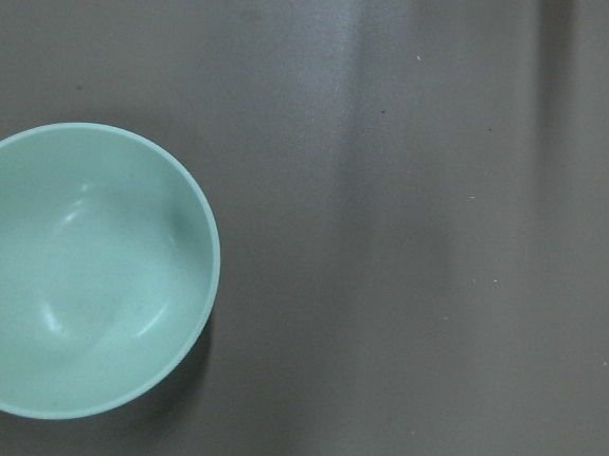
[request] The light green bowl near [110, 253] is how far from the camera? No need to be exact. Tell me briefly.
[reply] 276 millimetres from the camera.
